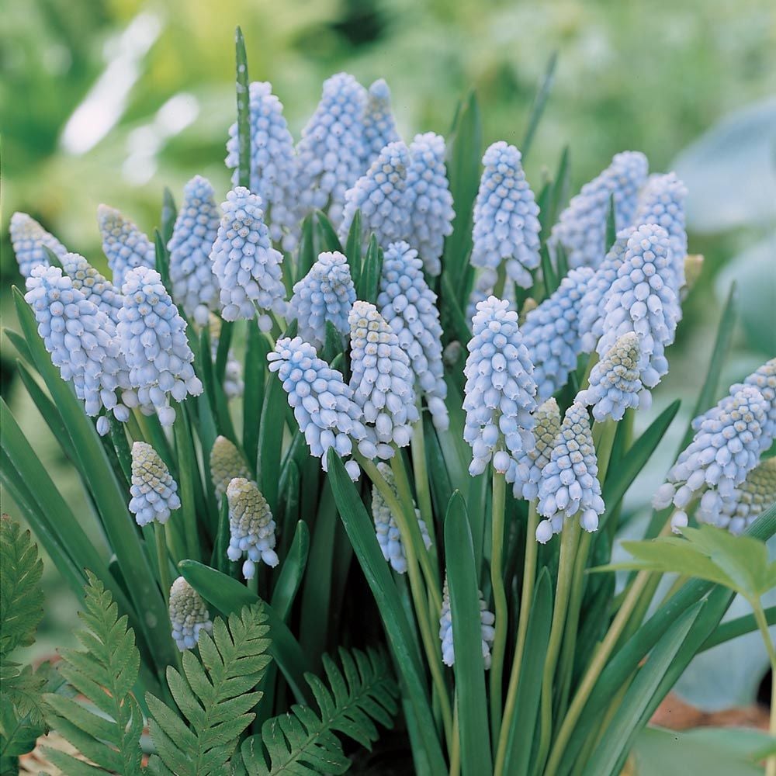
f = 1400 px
Depth estimate for the green flower stem at pixel [497, 606], please.
[A] 740mm [B] 371mm [C] 2936mm [D] 1474mm
Answer: B
To pick up the green flower stem at pixel [497, 606], how wide is it across?
Answer: 3mm
